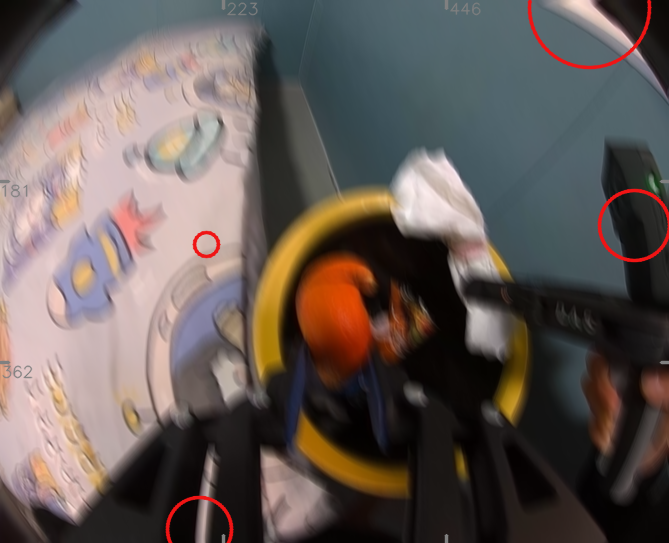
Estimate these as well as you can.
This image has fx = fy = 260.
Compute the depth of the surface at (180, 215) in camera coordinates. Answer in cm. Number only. 25.8
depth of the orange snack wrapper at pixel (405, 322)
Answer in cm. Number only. 35.0
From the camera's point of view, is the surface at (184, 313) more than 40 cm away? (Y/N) N
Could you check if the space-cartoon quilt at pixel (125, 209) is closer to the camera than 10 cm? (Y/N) N
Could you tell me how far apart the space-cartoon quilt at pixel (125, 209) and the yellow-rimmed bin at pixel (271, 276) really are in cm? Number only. 25.4
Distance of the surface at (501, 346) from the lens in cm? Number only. 15.8
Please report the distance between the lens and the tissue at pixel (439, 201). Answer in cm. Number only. 14.7
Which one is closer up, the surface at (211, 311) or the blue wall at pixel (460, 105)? surface at (211, 311)
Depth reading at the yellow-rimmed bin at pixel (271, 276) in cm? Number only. 18.3
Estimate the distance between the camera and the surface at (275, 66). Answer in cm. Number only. 110.0
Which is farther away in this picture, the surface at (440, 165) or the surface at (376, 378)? surface at (440, 165)
